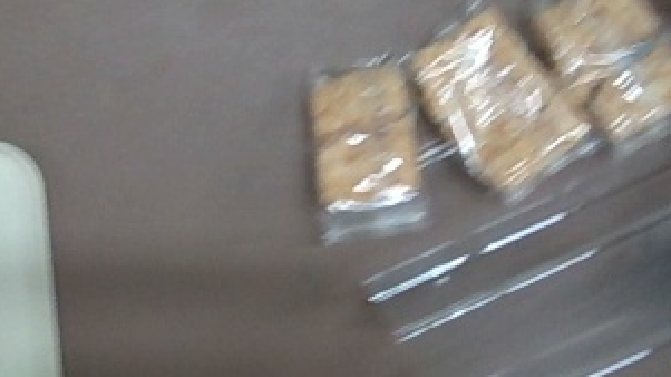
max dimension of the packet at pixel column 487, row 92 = 11.1 cm
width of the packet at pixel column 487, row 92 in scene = 7.0 cm
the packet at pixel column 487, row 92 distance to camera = 54.0 cm
